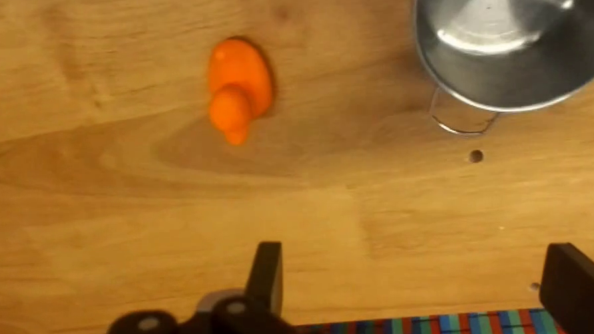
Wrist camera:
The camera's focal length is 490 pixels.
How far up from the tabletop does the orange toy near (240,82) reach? 51 mm
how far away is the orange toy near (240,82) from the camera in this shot 275 mm
